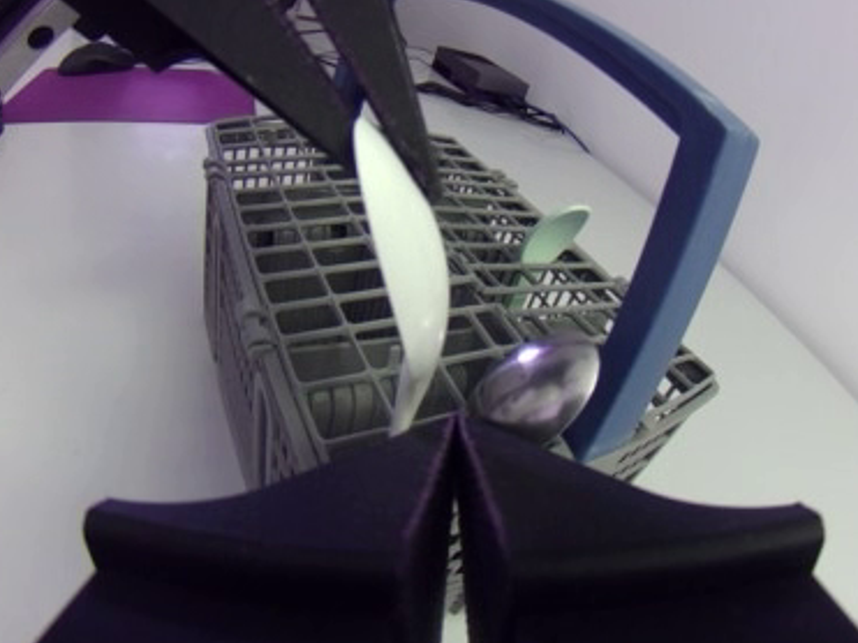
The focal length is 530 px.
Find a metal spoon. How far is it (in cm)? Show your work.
Location: (542, 389)
Endpoints: (511, 355), (575, 419)
Size in pixels = √((575 - 511)² + (419 - 355)²) = 91 px
Real size ≈ 2.0 cm
Depth = focal length × real size / size in pixels = 530 × 2.0 / 91 = 11.6 cm
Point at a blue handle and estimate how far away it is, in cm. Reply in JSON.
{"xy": [692, 204], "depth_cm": 9.8}
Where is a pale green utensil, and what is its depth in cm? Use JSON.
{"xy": [553, 237], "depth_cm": 19.6}
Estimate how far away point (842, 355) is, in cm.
49.0
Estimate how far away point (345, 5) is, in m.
0.064
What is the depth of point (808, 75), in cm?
51.0
